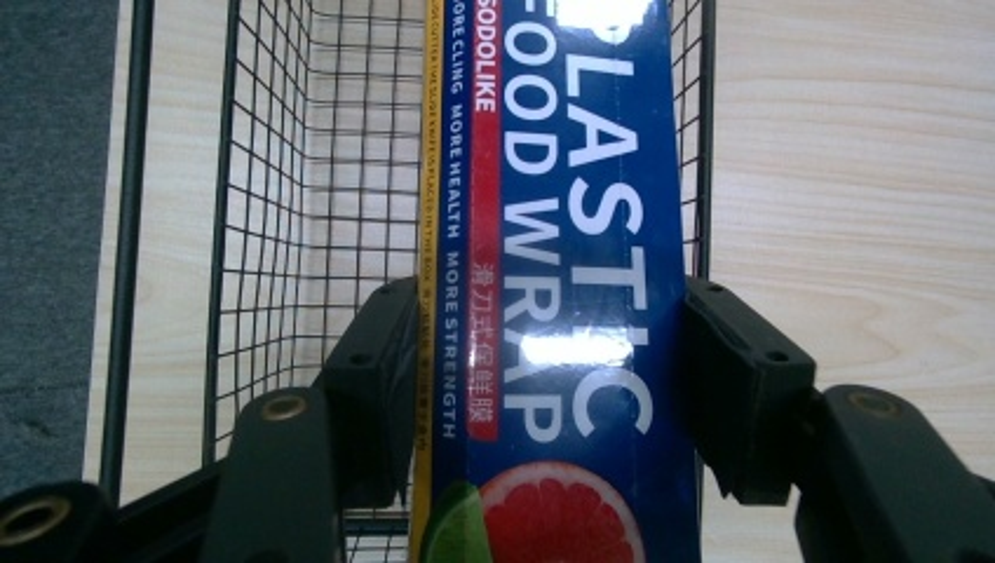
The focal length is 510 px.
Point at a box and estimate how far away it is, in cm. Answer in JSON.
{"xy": [557, 463], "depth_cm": 8.0}
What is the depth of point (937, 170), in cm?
24.9
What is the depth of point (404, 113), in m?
0.229
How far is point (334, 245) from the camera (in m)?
0.226
